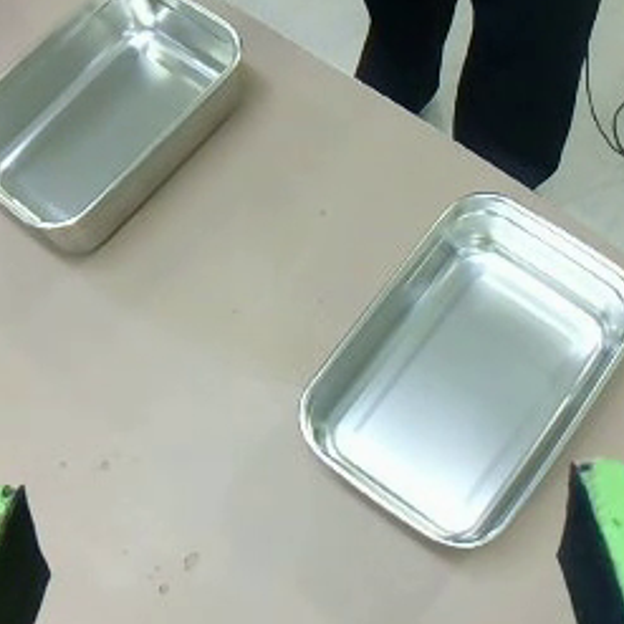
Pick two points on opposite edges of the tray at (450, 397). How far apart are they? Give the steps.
Real size ≈ 13.7 cm
Edge pixels: (378, 298), (568, 436)
Apparent size = √((568 - 378)² + (436 - 298)²) = 235 px
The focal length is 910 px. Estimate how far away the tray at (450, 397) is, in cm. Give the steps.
Distance = focal length · real size / apparent size = 910 · 13.7 / 235 = 53.1 cm
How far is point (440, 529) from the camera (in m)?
0.49
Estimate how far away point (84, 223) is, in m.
0.55
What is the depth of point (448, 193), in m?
0.58
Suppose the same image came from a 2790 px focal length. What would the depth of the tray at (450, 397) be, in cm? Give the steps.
Distance = focal length · real size / apparent size = 2790 · 13.7 / 235 = 162.7 cm
